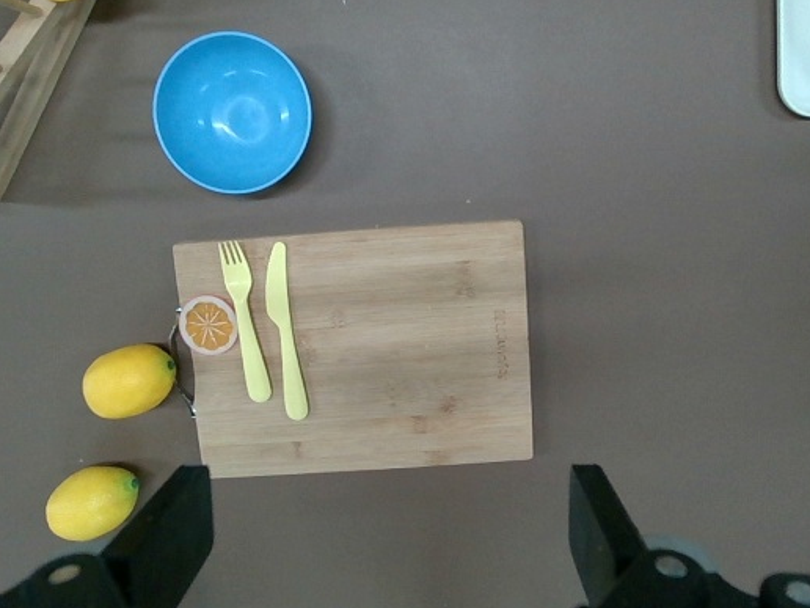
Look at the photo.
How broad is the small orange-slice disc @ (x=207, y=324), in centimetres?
5.4
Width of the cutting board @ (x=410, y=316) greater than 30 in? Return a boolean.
false
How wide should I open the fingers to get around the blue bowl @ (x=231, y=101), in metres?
0.133
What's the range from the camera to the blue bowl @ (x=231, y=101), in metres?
0.553
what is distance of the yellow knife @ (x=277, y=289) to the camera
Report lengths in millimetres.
573
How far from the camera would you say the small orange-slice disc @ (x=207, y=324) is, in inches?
22.7
